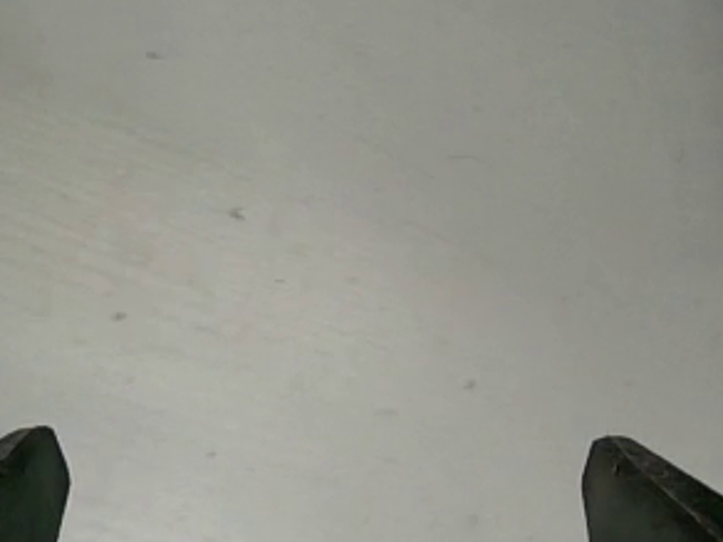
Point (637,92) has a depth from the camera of 33.9 centimeters.
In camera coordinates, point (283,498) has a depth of 28.0 centimeters.
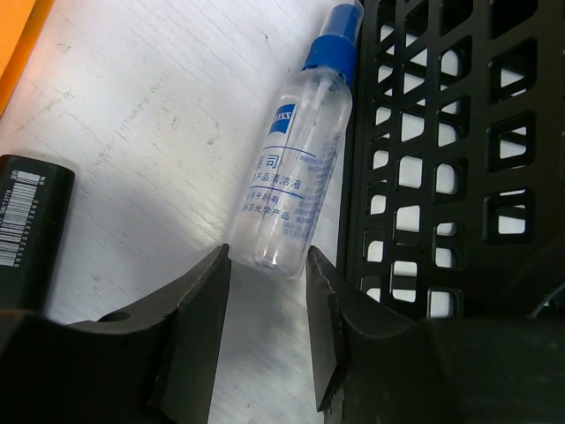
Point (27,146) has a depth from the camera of 12.9 centimeters.
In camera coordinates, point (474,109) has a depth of 10.1 centimeters.
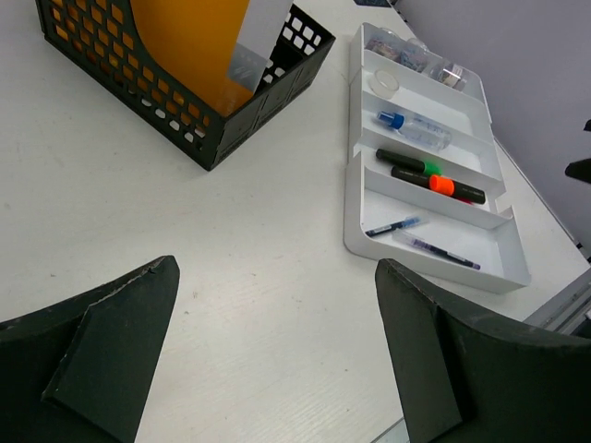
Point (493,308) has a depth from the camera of 49.7 centimeters.
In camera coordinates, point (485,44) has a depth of 73.0 centimeters.
